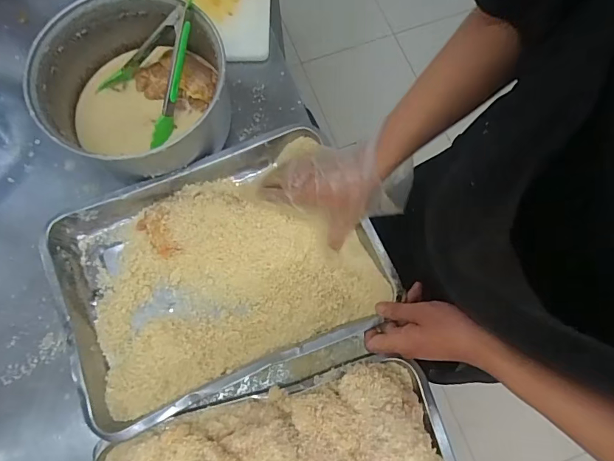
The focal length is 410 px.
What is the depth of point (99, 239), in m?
0.496
